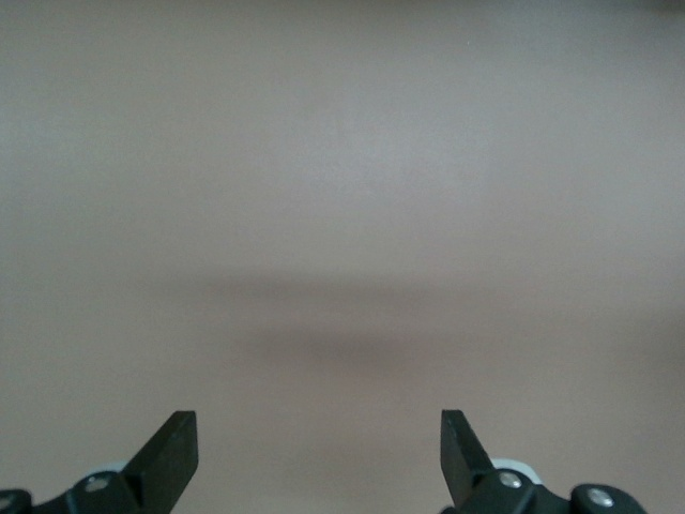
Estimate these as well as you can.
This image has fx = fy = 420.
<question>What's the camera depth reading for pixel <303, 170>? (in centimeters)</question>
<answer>53.5</answer>
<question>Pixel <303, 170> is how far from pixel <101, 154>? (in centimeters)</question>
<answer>26.5</answer>
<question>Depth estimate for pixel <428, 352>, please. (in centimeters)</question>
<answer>56.2</answer>
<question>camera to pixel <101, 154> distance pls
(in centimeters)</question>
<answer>53.5</answer>
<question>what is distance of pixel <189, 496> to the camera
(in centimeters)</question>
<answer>59.1</answer>
